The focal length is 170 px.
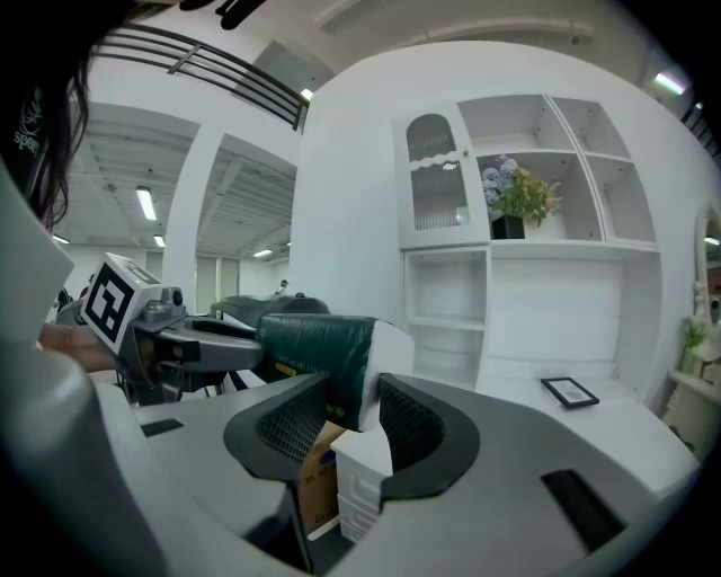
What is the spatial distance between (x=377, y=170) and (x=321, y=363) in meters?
1.144

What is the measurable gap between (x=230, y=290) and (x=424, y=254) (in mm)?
6915

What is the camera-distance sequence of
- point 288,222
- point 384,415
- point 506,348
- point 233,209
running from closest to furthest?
point 384,415
point 506,348
point 233,209
point 288,222

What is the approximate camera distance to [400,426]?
3.02 inches

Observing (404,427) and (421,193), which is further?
(421,193)

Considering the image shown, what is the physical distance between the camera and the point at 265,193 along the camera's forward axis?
2164mm

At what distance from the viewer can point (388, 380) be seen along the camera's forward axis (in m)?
0.095

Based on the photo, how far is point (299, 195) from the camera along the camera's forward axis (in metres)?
1.430

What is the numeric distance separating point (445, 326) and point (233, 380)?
0.851m

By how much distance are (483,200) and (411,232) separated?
259 mm

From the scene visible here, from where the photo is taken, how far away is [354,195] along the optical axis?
1.042 meters

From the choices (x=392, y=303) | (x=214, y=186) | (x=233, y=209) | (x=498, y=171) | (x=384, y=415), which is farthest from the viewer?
(x=233, y=209)

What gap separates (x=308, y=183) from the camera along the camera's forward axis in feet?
4.440

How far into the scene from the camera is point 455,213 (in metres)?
0.483

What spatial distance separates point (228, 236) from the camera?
143.19 inches

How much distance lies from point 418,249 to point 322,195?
1.021m

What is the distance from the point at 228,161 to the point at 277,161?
0.714 meters

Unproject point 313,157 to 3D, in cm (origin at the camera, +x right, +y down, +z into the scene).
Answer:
(-43.7, -121.4, 133.0)

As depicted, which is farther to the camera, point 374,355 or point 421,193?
point 421,193

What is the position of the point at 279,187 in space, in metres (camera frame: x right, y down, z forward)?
(-1.141, -1.414, 2.077)

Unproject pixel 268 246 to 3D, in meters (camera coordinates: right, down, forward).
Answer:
(-2.752, -1.239, 4.666)

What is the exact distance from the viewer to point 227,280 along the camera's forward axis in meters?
5.260

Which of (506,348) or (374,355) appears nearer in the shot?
(374,355)
